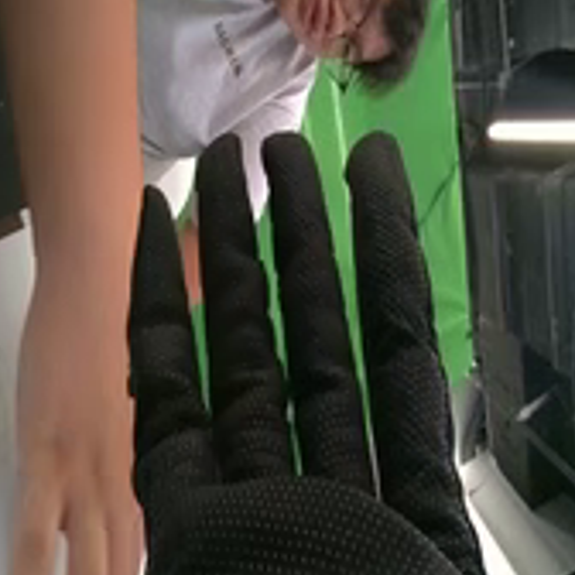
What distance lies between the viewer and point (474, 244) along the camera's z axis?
8.286 feet

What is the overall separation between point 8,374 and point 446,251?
4.564 ft

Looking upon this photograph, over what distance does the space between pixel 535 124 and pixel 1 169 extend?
7.088 feet

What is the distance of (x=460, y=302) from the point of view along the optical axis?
1.440 meters

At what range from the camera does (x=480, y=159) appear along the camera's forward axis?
2.343 m

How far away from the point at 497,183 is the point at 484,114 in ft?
0.794

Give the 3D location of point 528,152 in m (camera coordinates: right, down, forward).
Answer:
(1.297, -0.408, 2.038)

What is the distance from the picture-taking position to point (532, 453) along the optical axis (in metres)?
2.936

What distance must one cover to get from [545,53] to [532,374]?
4.313 ft

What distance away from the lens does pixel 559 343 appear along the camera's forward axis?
2054 mm

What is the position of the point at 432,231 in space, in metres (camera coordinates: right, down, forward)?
(0.529, -0.115, 1.390)

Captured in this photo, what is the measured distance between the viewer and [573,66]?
180.4cm

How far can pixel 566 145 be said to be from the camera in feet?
5.795

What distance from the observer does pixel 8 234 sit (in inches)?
10.76

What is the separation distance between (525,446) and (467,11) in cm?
193.7

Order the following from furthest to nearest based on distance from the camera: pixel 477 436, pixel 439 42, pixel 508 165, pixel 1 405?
pixel 477 436
pixel 508 165
pixel 439 42
pixel 1 405

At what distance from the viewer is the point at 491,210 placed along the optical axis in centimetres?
233.6

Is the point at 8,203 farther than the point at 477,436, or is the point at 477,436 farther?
the point at 477,436

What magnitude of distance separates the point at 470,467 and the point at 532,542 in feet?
2.379

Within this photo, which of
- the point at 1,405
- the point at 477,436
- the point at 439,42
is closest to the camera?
the point at 1,405

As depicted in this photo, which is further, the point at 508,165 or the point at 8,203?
the point at 508,165

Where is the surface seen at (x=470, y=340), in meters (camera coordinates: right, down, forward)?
(0.706, 0.116, 1.463)

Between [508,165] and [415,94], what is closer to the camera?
[415,94]
